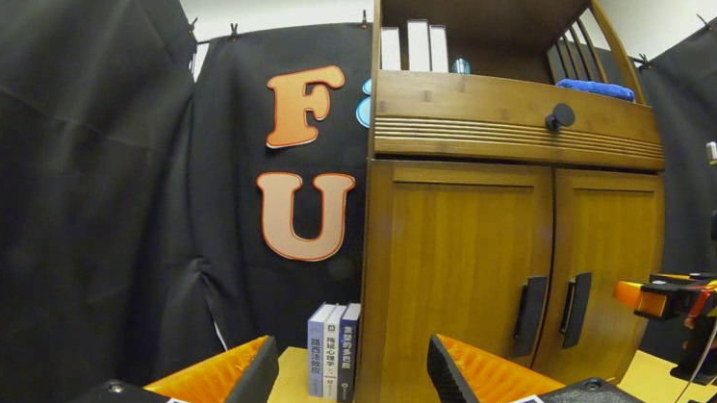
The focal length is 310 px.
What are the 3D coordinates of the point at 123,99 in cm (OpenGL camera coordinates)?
(-59.2, 28.5, -56.9)

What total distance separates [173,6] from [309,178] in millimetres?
866

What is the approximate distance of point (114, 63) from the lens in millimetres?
484

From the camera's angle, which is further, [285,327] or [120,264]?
[285,327]

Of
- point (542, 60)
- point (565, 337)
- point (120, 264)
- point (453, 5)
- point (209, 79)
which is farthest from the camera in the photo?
point (209, 79)

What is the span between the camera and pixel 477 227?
0.427m

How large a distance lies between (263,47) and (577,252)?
1296 mm

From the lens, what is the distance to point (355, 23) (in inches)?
41.89

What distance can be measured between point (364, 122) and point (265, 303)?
838 millimetres

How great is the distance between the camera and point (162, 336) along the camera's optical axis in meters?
0.727

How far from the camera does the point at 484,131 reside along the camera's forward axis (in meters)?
0.427

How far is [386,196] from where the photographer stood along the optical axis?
0.435m

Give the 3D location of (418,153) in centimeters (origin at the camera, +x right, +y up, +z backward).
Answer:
(8.7, 7.9, -43.5)

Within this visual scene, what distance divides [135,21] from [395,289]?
36.61 inches

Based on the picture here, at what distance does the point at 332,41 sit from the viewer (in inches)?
41.73

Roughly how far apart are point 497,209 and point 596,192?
20.1 centimetres

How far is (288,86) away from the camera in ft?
3.460

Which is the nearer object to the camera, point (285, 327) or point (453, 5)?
point (453, 5)

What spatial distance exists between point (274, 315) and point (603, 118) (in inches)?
47.62

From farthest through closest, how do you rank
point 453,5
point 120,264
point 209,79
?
point 209,79, point 453,5, point 120,264

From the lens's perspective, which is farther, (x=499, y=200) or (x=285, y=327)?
(x=285, y=327)

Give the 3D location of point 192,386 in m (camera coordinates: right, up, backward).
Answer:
(-0.063, -0.082, -0.086)

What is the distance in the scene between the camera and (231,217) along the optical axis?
1.044 meters
